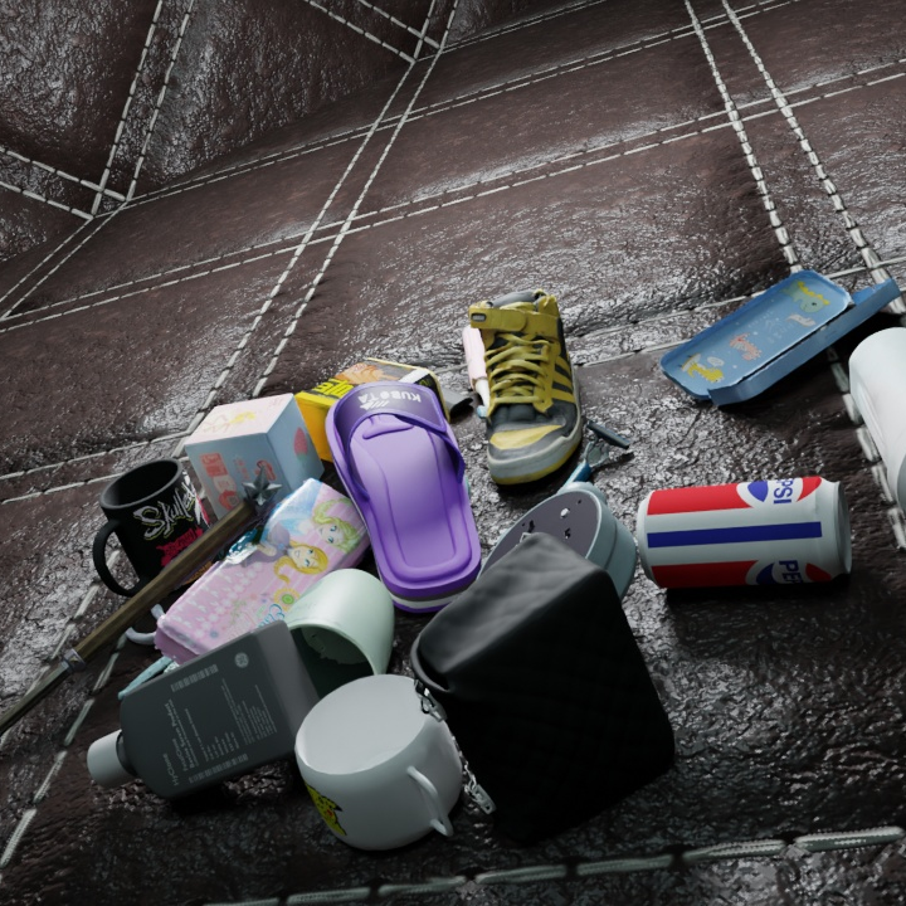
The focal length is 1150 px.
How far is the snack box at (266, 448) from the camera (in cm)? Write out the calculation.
Opposite edges: (192, 472), (306, 427)
True span parallel to the image plane ≈ 12.0 cm
Span in the image = √((306 − 192)² + (472 − 427)²) = 123 px
Depth = focal length × true span ÷ span in the image = 1150 × 12.0 ÷ 123 = 112.2 cm
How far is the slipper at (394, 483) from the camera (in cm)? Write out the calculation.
Opposite edges: (366, 384), (448, 604)
True span parallel to the image plane ≈ 19.5 cm
Span in the image = √((448 − 366)² + (604 − 384)²) = 235 px
Depth = focal length × true span ÷ span in the image = 1150 × 19.5 ÷ 235 = 95.4 cm
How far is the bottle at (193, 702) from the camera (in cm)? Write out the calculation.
Opposite edges: (90, 775), (309, 677)
True span parallel to the image plane ≈ 16.3 cm
Span in the image = √((309 − 90)² + (775 − 677)²) = 240 px
Depth = focal length × true span ÷ span in the image = 1150 × 16.3 ÷ 240 = 78.1 cm
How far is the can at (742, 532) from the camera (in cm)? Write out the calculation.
Opposite edges: (636, 541), (850, 524)
True span parallel to the image plane ≈ 14.7 cm
Span in the image = √((850 − 636)² + (541 − 524)²) = 215 px
Depth = focal length × true span ÷ span in the image = 1150 × 14.7 ÷ 215 = 78.6 cm
